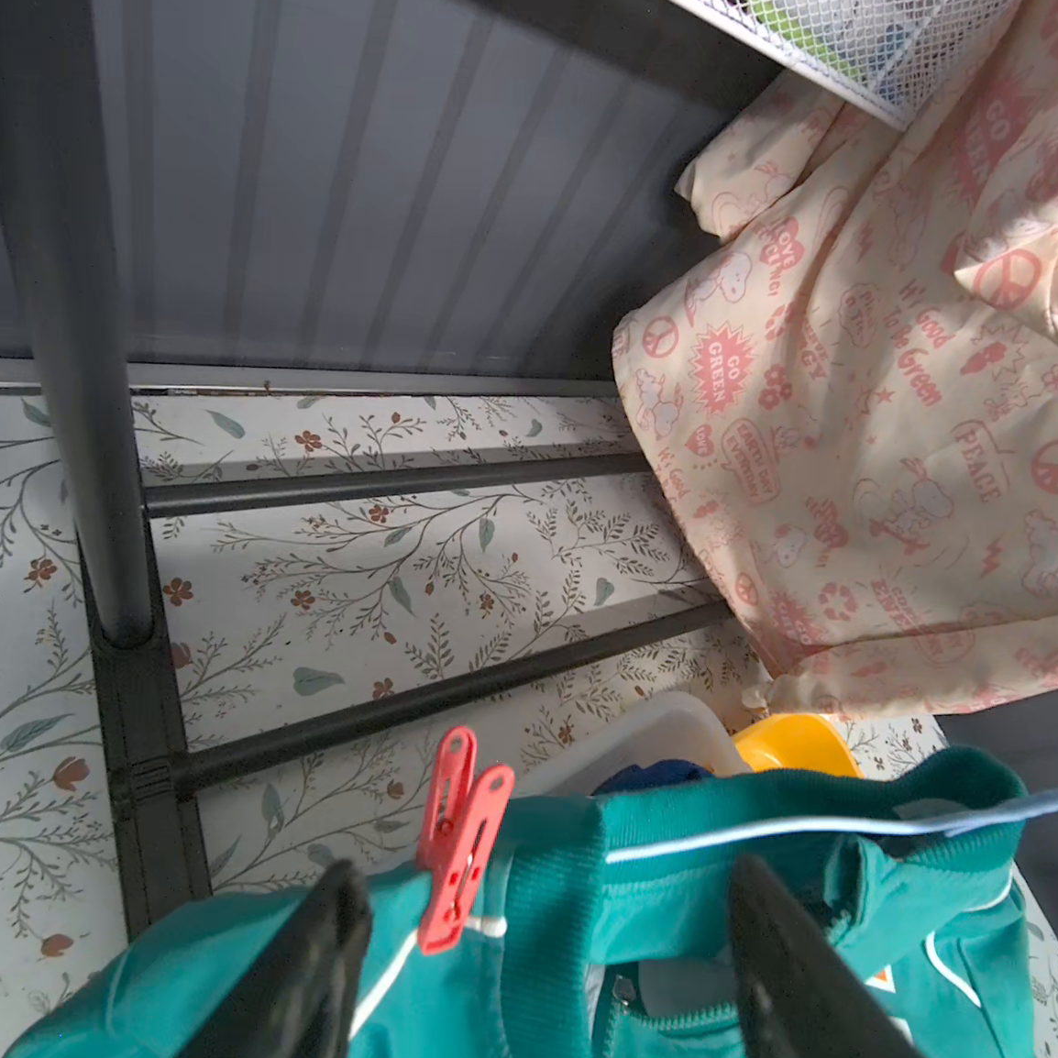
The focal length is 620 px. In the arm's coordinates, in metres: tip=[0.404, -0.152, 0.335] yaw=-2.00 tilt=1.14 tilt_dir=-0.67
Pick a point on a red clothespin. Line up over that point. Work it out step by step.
Red clothespin: at (464, 808)
Spot straight below the gripper: (266, 966)
Gap right in the picture ~ 0.016 m
Gap up in the picture ~ 0.028 m
Picture right, in the arm's axes = (cos(yaw), sin(yaw)) = (cos(-2.00), sin(-2.00)) = (-0.416, -0.909)
Picture up, in the arm's axes = (-sin(yaw), cos(yaw)) = (0.909, -0.416)
Move = gap right * picture right + gap up * picture up = 0.016 * (-0.416, -0.909) + 0.028 * (0.909, -0.416) = (0.019, -0.026) m
Target = tip + move = (0.404, -0.152) + (0.019, -0.026) = (0.423, -0.178) m
Distance to move = sqrt(0.019**2 + (-0.026)**2) = 0.032 m
Lined up before moving (within 0.02 m)? 0.032 >= 0.02, so no
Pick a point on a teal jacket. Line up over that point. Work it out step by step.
Teal jacket: at (489, 1003)
Spot straight below the gripper: (266, 966)
Gap right in the picture ~ 0.036 m
Gap up in the picture ~ -0.014 m
Picture right, in the arm's axes = (cos(yaw), sin(yaw)) = (cos(-2.00), sin(-2.00)) = (-0.416, -0.909)
Picture up, in the arm's axes = (-sin(yaw), cos(yaw)) = (0.909, -0.416)
Move = gap right * picture right + gap up * picture up = 0.036 * (-0.416, -0.909) + (-0.014) * (0.909, -0.416) = (-0.028, -0.027) m
Target = tip + move = (0.404, -0.152) + (-0.028, -0.027) = (0.376, -0.179) m
Distance to move = sqrt((-0.028)**2 + (-0.027)**2) = 0.039 m
Lined up before moving (within 0.02 m)? 0.039 >= 0.02, so no
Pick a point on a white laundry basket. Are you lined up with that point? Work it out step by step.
White laundry basket: at (874, 44)
Spot straight below the gripper: (266, 966)
Gap right in the picture ~ 0.171 m
Gap up in the picture ~ 0.382 m
Picture right, in the arm's axes = (cos(yaw), sin(yaw)) = (cos(-2.00), sin(-2.00)) = (-0.416, -0.909)
Picture up, in the arm's axes = (-sin(yaw), cos(yaw)) = (0.909, -0.416)
Move = gap right * picture right + gap up * picture up = 0.171 * (-0.416, -0.909) + 0.382 * (0.909, -0.416) = (0.276, -0.314) m
Target = tip + move = (0.404, -0.152) + (0.276, -0.314) = (0.680, -0.466) m
Distance to move = sqrt(0.276**2 + (-0.314)**2) = 0.418 m
Lined up (within 0.02 m)? 0.418 >= 0.02, so no
